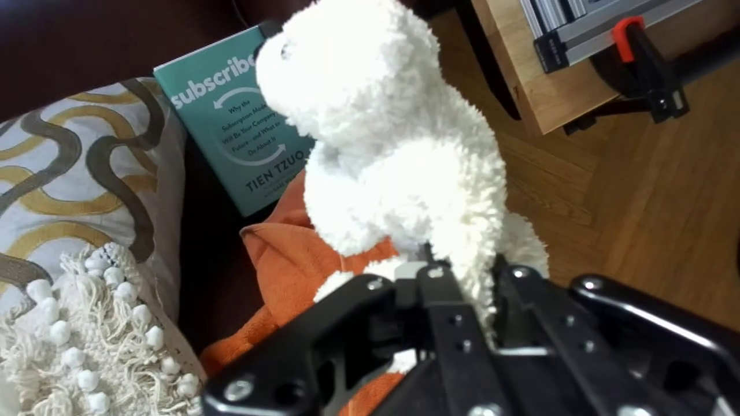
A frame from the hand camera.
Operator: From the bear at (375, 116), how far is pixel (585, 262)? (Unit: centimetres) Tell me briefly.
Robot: Approximately 129.4 cm.
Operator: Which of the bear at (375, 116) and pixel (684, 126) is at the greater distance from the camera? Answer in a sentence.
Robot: Pixel (684, 126), it's more distant.
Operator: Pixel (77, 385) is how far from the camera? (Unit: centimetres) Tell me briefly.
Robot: Somewhere near 27.7 cm.
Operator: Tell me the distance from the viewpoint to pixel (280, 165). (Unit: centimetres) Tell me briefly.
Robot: Estimated at 65.4 cm.
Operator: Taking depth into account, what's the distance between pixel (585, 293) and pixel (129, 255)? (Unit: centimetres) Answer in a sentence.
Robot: That's roughly 32.2 cm.
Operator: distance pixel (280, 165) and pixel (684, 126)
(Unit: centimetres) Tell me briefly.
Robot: 121.5 cm or so.
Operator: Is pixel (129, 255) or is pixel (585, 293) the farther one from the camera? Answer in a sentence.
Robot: Pixel (129, 255) is further.
